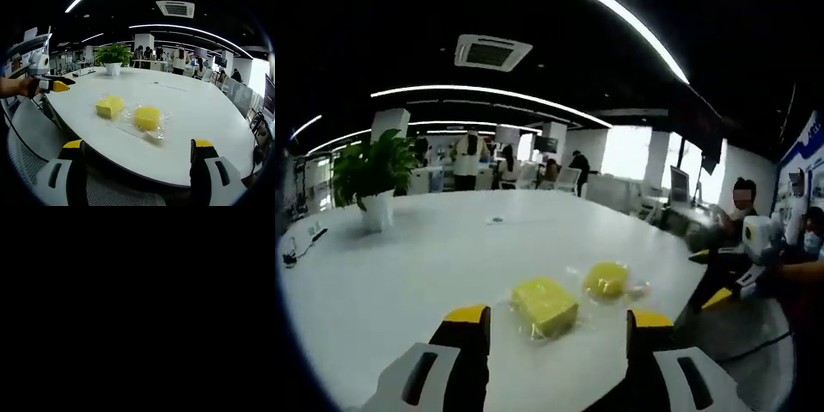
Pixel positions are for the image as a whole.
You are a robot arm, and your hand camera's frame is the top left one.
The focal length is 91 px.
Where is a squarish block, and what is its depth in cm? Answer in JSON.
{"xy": [110, 106], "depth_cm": 29.6}
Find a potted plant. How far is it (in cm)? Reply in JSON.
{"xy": [114, 55], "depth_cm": 71.5}
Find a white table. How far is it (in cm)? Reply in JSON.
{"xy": [202, 116], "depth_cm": 31.3}
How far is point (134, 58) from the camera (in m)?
3.65
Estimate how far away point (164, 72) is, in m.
1.09
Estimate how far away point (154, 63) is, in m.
3.06
